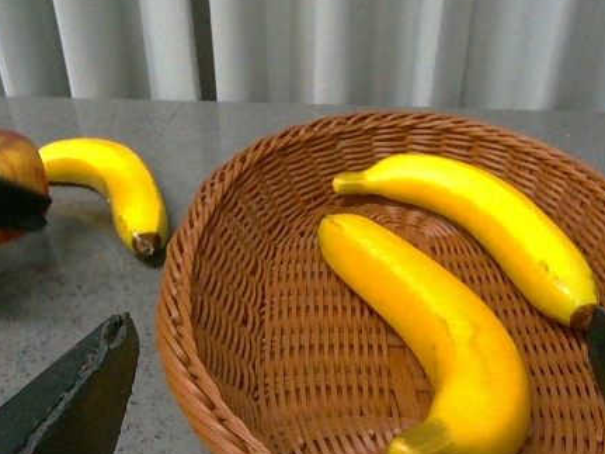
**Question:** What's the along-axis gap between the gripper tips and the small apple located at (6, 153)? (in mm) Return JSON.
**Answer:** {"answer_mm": 234}

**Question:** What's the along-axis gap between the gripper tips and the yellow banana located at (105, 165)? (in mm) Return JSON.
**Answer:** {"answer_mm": 308}

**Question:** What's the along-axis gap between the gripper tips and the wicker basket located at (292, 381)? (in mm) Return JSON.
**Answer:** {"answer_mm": 112}

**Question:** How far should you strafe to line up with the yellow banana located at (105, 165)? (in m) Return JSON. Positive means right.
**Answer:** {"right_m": -0.159}

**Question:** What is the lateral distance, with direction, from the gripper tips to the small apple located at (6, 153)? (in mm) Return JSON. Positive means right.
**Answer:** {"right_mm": -190}

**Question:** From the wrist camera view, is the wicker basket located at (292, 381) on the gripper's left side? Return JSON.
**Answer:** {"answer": true}

